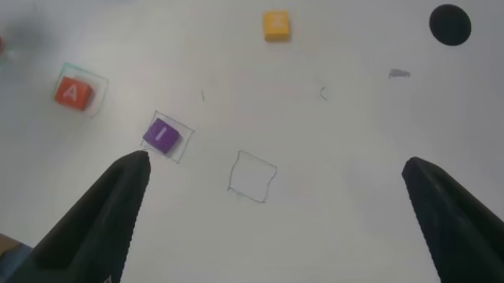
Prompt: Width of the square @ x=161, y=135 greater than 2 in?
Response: no

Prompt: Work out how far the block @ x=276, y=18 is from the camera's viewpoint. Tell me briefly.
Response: It's about 16.6 in away.

